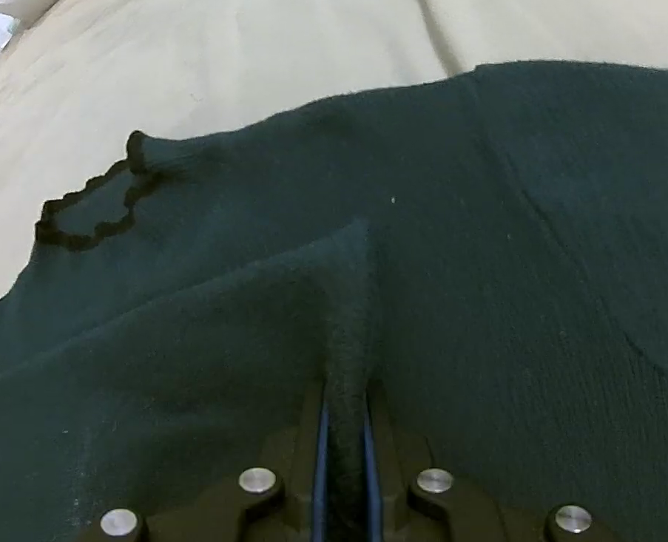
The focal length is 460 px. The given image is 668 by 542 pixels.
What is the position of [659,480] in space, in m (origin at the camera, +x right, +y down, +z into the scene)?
(0.073, 0.047, 0.075)

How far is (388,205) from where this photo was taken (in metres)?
0.134

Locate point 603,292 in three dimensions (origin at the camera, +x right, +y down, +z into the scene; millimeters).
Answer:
(65, 5, 97)

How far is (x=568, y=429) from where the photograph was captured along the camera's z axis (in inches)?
3.50

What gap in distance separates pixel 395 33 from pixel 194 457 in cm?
18.9

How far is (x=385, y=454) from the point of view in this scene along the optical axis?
0.085m

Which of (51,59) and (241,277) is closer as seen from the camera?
(241,277)

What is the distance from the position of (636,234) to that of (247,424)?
117mm

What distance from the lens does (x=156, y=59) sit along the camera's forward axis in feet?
0.907

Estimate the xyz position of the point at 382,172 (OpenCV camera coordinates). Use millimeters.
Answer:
(15, -31, 140)

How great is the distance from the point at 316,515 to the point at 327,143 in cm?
12.1

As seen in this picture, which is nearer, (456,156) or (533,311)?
(533,311)

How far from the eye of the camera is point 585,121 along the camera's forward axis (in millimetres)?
116

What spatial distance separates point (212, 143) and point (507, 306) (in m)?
0.135

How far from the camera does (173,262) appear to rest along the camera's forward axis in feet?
0.555

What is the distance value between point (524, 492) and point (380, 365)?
0.048 metres

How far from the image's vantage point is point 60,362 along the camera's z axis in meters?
0.176

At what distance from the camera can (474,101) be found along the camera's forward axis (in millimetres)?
134

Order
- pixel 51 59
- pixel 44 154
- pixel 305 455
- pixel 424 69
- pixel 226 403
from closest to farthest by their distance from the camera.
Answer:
1. pixel 305 455
2. pixel 226 403
3. pixel 424 69
4. pixel 44 154
5. pixel 51 59

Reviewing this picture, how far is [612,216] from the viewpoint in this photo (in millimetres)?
102

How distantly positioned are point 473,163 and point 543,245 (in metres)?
0.034

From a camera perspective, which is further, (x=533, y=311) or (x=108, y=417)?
(x=108, y=417)

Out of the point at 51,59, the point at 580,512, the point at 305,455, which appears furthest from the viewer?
the point at 51,59
